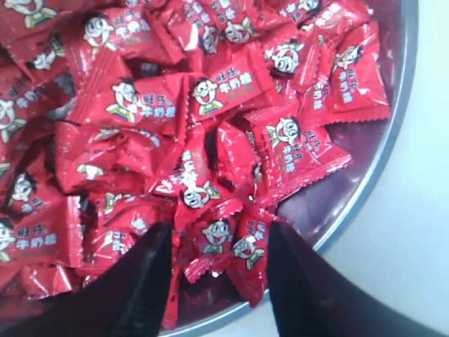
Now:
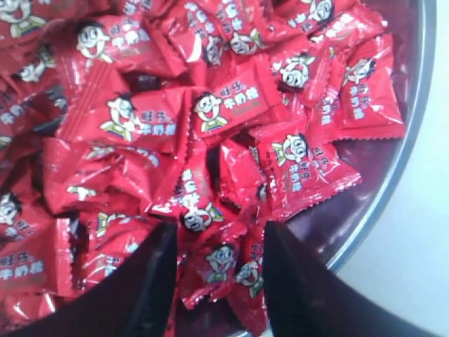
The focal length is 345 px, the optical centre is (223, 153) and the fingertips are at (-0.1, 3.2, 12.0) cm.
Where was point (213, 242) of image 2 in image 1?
[210, 217]
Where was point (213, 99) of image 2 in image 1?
[209, 84]
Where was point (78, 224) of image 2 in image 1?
[87, 202]
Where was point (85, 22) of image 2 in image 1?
[91, 13]
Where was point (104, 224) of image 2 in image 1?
[111, 202]
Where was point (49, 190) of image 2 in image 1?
[61, 171]
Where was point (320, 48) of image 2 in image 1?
[309, 36]
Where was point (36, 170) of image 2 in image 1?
[48, 152]
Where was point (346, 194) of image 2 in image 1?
[339, 175]
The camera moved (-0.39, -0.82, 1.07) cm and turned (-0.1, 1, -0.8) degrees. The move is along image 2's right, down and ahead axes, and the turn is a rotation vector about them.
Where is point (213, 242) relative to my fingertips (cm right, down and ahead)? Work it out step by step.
Same point in image 1: (210, 217)
Lens distortion: small
Corrected for the turn = (210, 217) rotated by (0.1, -1, 0.8) degrees = (203, 216)
Disparity in y = 216 - 242 = -26 px
Pixels from centre = 216 - 153 = 63 px
Depth = (focal length * move down - pixels from centre * move ahead) / disparity = (345 * (-0.82) - 63 * 1.07) / (-26) = (-282.9 - 67.41) / (-26) = -350.31 / (-26) = 13.5 cm
Right of the camera = (x - centre x) * depth / focal length = (213 - 223) * 13.5 / 345 = -0.4 cm
Down from the camera = (y - centre y) * depth / focal length = (242 - 153) * 13.5 / 345 = 3.5 cm
From the fingertips = (right, down, depth) - fingertips = (-0.4, 3.5, 13.5) - (-0.1, 3.2, 12.0) = (-0.3, 0.3, 1.5) cm
Between the fingers? maybe
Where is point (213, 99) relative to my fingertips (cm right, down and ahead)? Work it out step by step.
Same point in image 1: (209, 84)
Lens distortion: small
Corrected for the turn = (209, 84) rotated by (0.1, -1, 0.8) degrees = (204, 83)
Disparity in y = 83 - 99 = -16 px
Pixels from centre = 83 - 153 = -70 px
Depth = (focal length * move down - pixels from centre * move ahead) / disparity = (345 * (-0.82) - (-70) * 1.07) / (-16) = (-282.9 - (-74.9)) / (-16) = -208 / (-16) = 13.0 cm
Right of the camera = (x - centre x) * depth / focal length = (213 - 223) * 13.0 / 345 = -0.4 cm
Down from the camera = (y - centre y) * depth / focal length = (99 - 153) * 13.0 / 345 = -2.0 cm
From the fingertips = (right, down, depth) - fingertips = (-0.4, -2.0, 13.0) - (-0.1, 3.2, 12.0) = (-0.3, -5.2, 1.0) cm
Between the fingers? no
